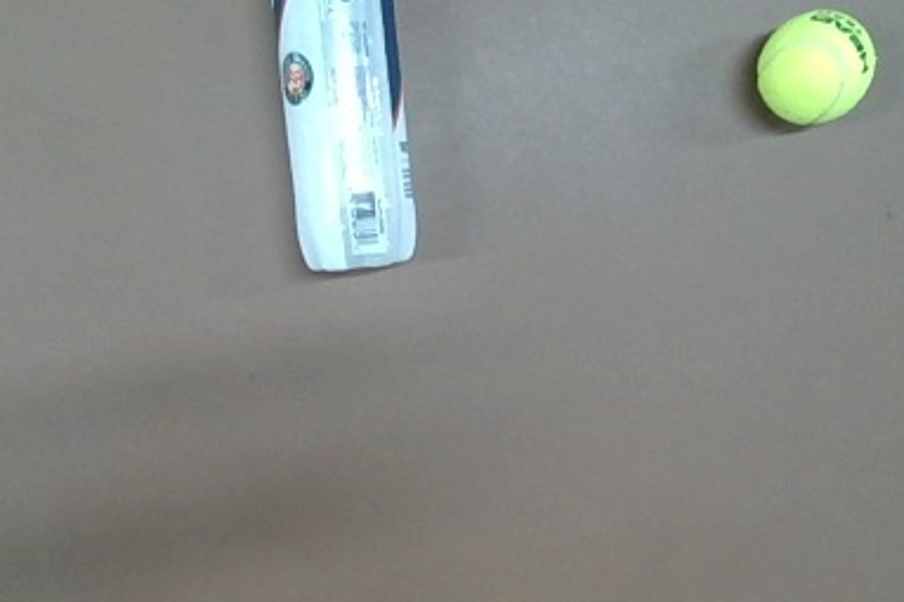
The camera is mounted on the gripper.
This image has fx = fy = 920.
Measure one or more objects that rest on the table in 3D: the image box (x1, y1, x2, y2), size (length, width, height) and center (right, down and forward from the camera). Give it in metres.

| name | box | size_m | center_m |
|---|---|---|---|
| yellow tennis ball | [758, 9, 876, 125] | [0.064, 0.058, 0.060] | [0.219, -0.142, 0.602] |

